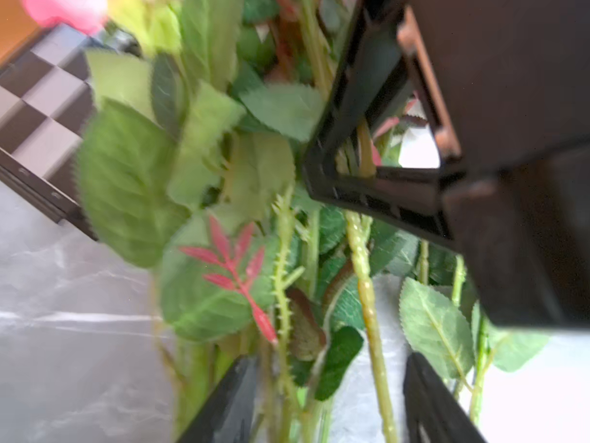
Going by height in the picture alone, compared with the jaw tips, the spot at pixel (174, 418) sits lower.
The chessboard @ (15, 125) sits 29.9 cm from the gripper's fingertips.
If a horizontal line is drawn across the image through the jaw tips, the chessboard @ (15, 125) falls above it.
